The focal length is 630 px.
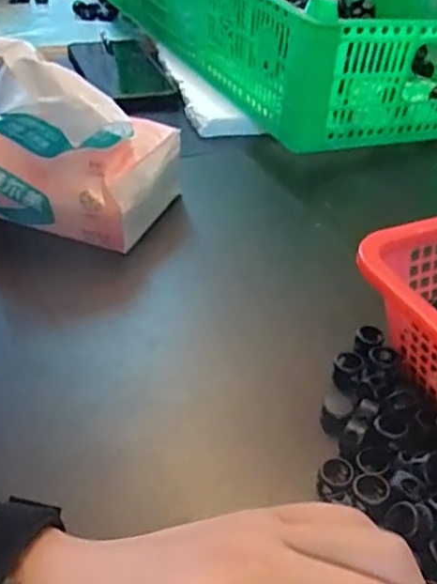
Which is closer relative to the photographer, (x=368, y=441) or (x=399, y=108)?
(x=368, y=441)

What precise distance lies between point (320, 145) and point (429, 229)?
0.222 metres

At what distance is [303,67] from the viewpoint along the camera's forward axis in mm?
499

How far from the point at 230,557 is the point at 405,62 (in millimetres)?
480

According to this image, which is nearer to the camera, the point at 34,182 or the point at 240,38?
the point at 34,182

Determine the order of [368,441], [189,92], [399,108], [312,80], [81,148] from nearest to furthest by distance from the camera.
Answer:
1. [368,441]
2. [81,148]
3. [312,80]
4. [399,108]
5. [189,92]

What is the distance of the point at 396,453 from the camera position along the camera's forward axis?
0.287 meters

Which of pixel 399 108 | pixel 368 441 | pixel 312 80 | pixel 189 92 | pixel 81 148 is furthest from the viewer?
pixel 189 92

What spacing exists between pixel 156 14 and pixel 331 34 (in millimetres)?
326

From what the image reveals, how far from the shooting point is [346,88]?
52.8cm

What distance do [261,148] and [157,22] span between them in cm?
26.0

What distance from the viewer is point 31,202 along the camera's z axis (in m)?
0.427

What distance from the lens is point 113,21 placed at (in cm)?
84.8

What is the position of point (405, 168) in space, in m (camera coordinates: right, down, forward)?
(0.170, -0.111, 0.576)

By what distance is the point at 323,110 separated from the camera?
518mm

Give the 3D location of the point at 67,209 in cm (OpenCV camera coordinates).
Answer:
(-9.8, -5.2, 43.0)

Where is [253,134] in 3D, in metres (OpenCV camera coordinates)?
(0.033, -0.140, 0.588)

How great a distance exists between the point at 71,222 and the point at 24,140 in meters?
0.062

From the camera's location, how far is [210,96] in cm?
61.8

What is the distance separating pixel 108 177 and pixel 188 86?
0.250 m

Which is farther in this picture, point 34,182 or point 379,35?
point 379,35

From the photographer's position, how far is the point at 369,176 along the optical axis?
554mm

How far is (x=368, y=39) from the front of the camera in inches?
19.97
